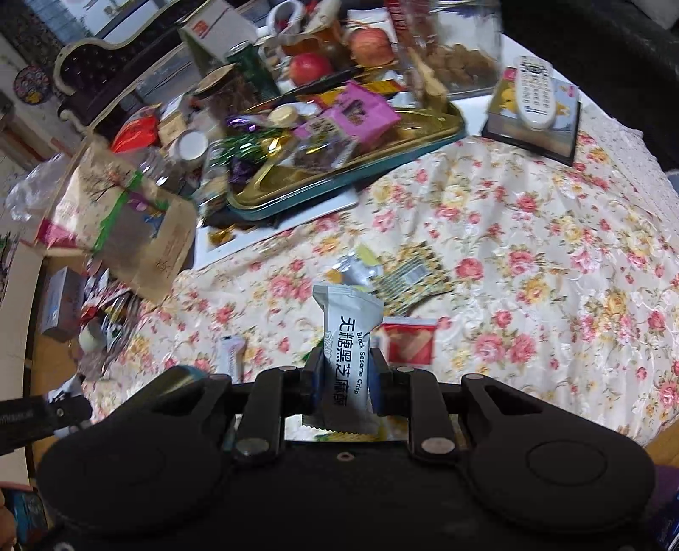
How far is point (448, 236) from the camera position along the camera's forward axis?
0.978 feet

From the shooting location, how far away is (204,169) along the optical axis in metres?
0.410

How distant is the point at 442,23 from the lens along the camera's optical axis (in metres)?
0.306

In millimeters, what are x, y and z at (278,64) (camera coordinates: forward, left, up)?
(519, 139, 431)

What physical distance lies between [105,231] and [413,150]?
1.291 feet

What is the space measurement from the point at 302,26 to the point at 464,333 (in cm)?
64.2

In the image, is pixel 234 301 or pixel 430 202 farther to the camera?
pixel 234 301

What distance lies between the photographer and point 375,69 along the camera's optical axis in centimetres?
38.5

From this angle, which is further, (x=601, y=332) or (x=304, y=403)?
(x=601, y=332)

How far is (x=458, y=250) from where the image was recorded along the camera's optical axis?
0.287 m

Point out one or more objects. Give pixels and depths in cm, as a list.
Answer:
- silver-yellow packet (356, 266): 30.5 cm
- red packet (408, 341): 26.3 cm
- grey black-sesame-crisp packet (345, 313): 13.0 cm
- white bar (232, 354): 31.5 cm
- remote (534, 92): 26.9 cm
- yellow-black packet (411, 276): 27.5 cm

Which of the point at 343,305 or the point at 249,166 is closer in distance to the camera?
the point at 343,305

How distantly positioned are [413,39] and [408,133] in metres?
0.184

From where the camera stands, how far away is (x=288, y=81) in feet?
1.703

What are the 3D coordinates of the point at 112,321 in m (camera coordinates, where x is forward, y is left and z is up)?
(0.367, 0.344, -0.064)

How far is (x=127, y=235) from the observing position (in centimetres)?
34.1

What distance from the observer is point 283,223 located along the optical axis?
0.354 metres

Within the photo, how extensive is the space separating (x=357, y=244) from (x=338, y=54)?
0.378 metres
